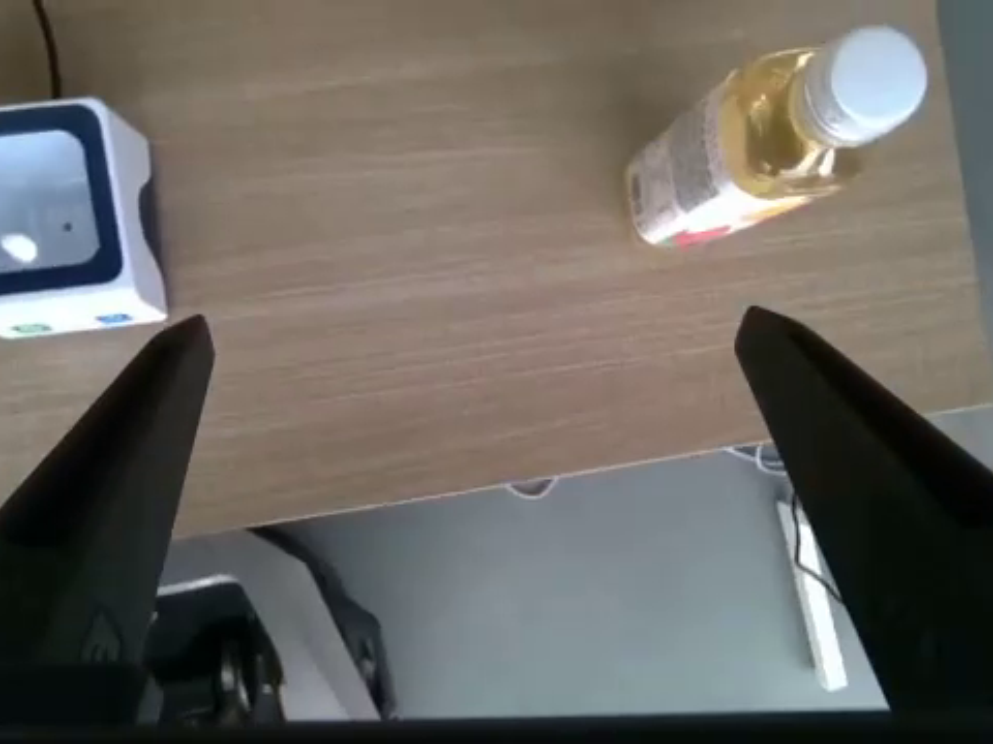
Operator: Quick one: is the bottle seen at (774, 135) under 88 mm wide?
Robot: Yep.
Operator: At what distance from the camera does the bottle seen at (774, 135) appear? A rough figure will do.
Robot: 28 cm.
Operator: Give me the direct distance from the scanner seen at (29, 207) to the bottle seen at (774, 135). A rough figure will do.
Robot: 35 cm.
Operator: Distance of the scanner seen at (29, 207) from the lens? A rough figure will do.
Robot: 34 cm.
